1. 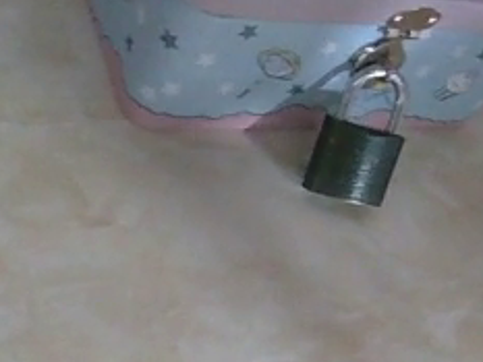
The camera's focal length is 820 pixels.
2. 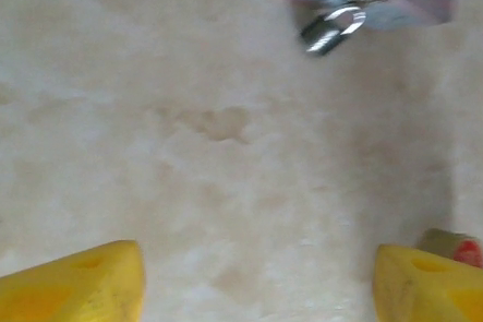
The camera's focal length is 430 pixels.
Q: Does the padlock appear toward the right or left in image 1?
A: right
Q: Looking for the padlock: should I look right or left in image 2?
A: right
